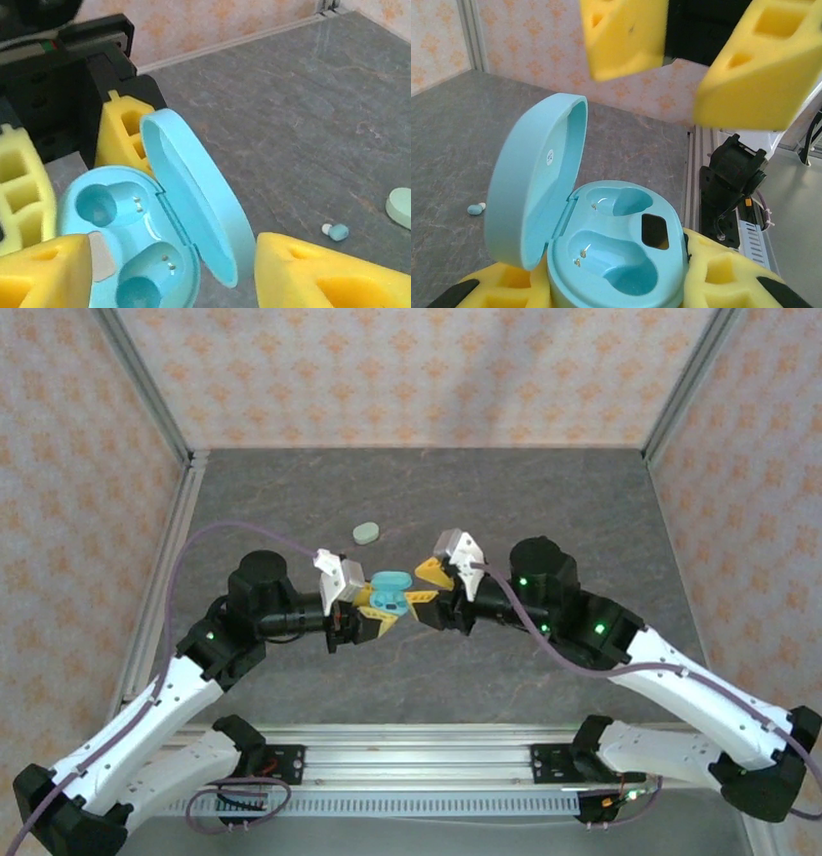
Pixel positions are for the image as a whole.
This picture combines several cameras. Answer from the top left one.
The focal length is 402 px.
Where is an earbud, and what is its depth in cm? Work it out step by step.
Pixel: (338, 232)
Edges: (323, 232), (348, 232)
Size in pixels = 348 - 323 = 25 px
True size ≈ 2.7 cm
Distance = focal length * true size / size in pixels = 402 * 2.7 / 25 = 43.4 cm
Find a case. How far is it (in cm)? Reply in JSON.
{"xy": [132, 264], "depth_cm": 12.9}
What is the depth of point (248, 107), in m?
0.630
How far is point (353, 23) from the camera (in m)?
0.793
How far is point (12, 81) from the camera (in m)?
0.153
